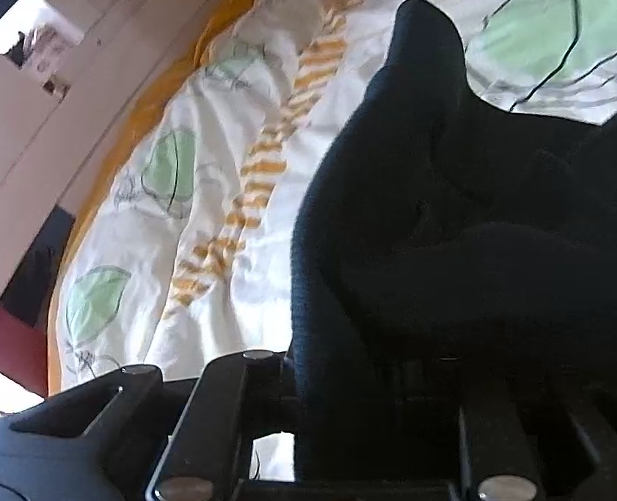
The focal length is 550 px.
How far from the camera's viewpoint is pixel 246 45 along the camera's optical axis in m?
0.929

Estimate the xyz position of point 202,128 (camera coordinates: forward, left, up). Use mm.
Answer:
(819, 165, 185)

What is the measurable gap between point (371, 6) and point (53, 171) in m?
0.651

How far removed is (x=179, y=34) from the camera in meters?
1.128

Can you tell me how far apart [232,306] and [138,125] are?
581 millimetres

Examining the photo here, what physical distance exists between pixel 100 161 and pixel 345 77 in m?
0.574

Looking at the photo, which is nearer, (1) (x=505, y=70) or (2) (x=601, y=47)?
(2) (x=601, y=47)

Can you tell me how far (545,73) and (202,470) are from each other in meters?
0.427

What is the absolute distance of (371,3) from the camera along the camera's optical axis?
751mm

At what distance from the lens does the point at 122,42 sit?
1060 mm

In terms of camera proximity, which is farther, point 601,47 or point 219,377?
point 601,47

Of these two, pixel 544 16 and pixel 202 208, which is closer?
pixel 544 16

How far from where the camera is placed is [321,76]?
74.3 cm

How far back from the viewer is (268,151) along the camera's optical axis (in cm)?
69.5

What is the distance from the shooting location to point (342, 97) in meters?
0.645

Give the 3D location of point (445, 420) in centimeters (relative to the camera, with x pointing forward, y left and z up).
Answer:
(9.1, -2.3, -3.0)

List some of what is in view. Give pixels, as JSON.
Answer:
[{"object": "garment", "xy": [563, 201]}]

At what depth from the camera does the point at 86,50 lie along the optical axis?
102.0cm
